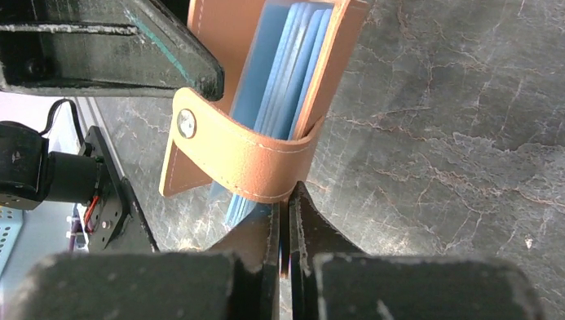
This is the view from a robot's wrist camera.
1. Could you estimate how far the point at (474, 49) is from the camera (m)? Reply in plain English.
Along the camera's viewing axis, the point at (474, 49) is 0.182 meters out.
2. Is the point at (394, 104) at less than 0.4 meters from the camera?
yes
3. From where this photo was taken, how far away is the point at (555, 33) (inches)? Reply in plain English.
The camera sees the point at (555, 33) at a depth of 6.2 inches.
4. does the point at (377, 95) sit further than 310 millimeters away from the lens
no
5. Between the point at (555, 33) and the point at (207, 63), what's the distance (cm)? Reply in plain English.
The distance of the point at (555, 33) from the point at (207, 63) is about 16.0 centimeters.
